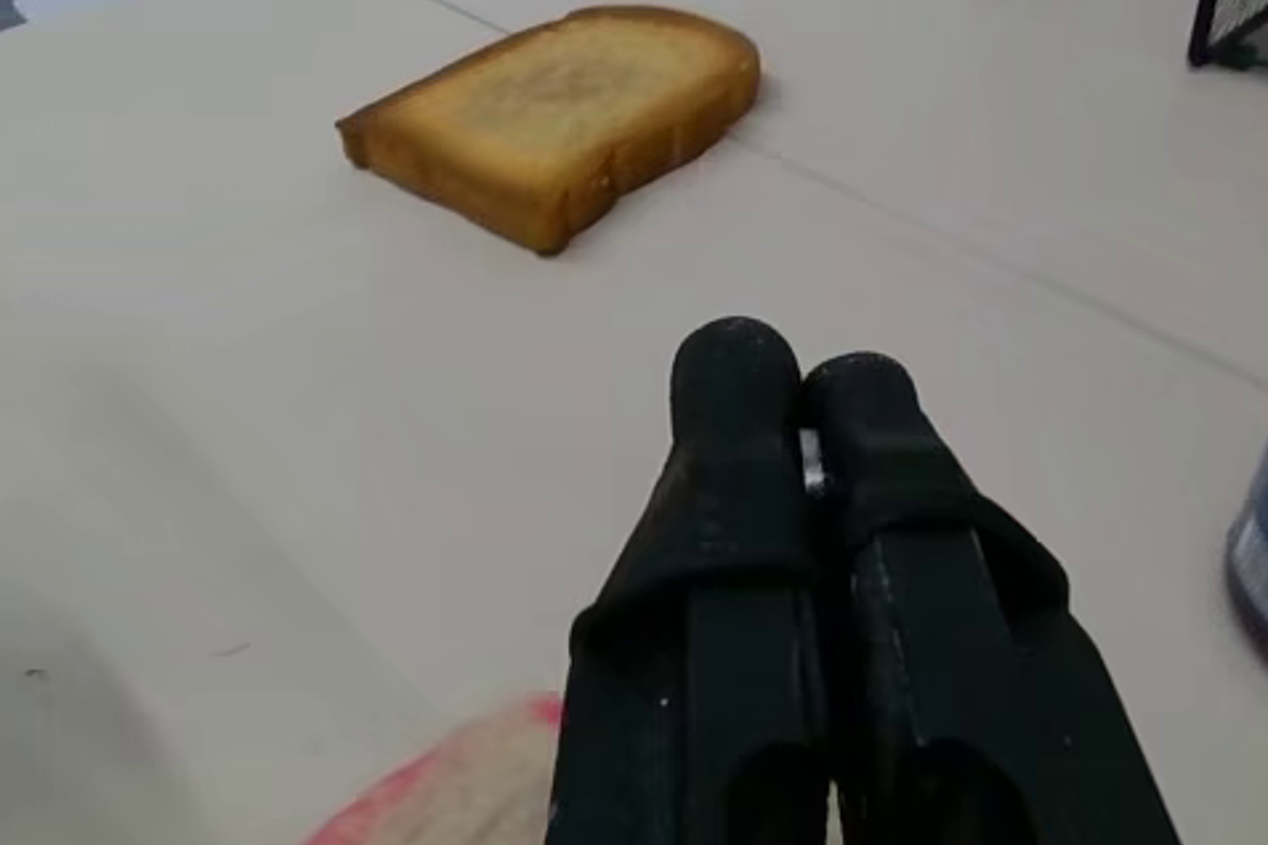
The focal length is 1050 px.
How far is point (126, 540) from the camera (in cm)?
25.5
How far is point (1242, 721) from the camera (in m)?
0.195
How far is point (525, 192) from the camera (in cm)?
33.4
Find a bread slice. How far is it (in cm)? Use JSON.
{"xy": [532, 131], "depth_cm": 36.3}
